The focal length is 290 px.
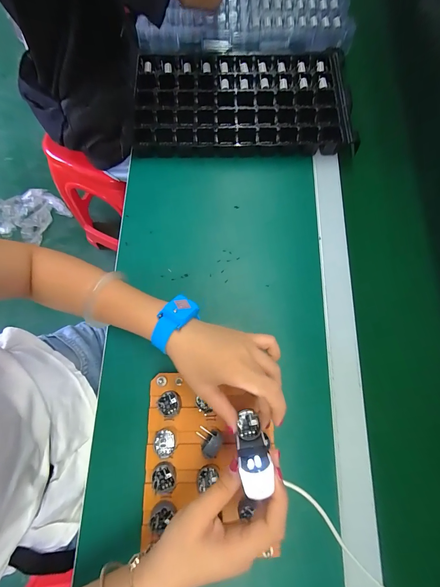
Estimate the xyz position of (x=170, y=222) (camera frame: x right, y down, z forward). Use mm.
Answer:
(-76, -109, 436)

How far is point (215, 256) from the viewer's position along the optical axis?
419 mm

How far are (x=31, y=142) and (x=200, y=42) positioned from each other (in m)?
1.09

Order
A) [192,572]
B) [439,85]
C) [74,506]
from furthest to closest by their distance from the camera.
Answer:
1. [439,85]
2. [74,506]
3. [192,572]

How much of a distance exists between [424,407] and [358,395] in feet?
1.62

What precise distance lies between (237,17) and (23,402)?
67.9 centimetres

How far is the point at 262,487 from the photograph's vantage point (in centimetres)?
22.4

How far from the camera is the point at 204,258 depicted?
420 millimetres

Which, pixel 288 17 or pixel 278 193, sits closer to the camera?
pixel 278 193

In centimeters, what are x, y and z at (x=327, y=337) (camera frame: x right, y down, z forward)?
(14.5, 5.9, 38.7)

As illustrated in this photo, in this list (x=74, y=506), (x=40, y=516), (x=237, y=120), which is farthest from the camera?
(x=237, y=120)

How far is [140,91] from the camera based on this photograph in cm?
46.5

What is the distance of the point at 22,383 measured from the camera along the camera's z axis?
332mm

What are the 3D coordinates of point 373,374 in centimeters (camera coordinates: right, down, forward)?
(41.8, 21.9, 77.8)

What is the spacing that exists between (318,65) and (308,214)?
26.7 centimetres

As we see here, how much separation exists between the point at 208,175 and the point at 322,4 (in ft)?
1.20

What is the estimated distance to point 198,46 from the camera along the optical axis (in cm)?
49.9

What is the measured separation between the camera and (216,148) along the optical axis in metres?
0.45

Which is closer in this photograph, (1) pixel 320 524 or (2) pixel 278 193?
(1) pixel 320 524

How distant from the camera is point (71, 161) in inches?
29.07

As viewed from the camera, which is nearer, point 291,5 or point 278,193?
point 278,193

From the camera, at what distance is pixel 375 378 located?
776mm

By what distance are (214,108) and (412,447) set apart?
85.5 centimetres
